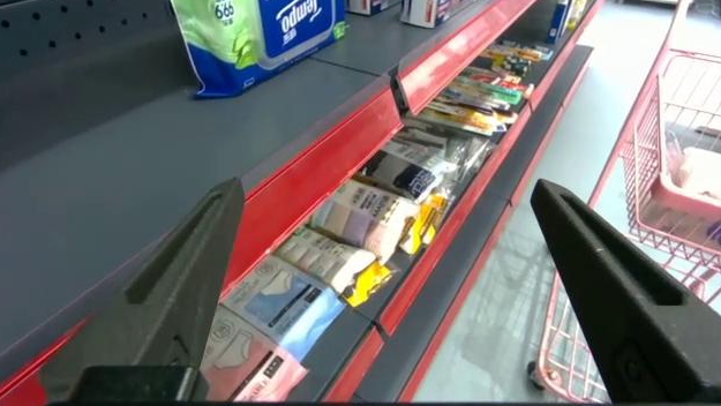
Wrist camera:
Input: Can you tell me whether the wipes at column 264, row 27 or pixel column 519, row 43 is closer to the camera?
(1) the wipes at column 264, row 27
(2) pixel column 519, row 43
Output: 1
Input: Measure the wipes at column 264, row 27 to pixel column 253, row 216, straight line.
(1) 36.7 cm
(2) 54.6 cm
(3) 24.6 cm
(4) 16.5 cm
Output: 4
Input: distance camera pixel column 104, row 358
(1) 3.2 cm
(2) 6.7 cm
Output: 2
